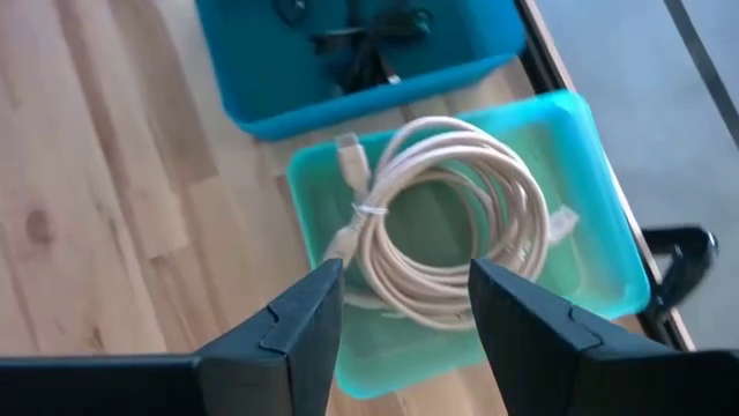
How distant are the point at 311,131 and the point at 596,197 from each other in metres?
0.261

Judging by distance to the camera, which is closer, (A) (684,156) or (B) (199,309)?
(B) (199,309)

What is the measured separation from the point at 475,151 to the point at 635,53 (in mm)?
1556

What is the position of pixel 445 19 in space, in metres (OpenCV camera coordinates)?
(0.070, -0.195, 0.383)

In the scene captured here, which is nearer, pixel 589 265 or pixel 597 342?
pixel 597 342

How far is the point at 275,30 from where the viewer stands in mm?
364

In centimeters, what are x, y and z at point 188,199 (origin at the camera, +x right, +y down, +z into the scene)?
(-16.9, -0.8, 33.4)

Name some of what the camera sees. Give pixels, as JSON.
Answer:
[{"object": "coiled white cable", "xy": [433, 231]}]

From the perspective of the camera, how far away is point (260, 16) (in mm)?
364

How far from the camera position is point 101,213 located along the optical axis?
324mm

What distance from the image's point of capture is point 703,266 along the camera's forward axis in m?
0.322

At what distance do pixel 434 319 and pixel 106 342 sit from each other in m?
0.275

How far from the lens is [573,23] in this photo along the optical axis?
1395 mm

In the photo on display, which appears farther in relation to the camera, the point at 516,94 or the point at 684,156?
the point at 684,156

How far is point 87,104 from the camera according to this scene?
0.336 meters

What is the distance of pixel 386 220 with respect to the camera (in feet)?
1.142

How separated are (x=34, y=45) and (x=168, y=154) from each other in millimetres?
158

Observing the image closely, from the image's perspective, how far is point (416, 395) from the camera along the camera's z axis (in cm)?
32.9
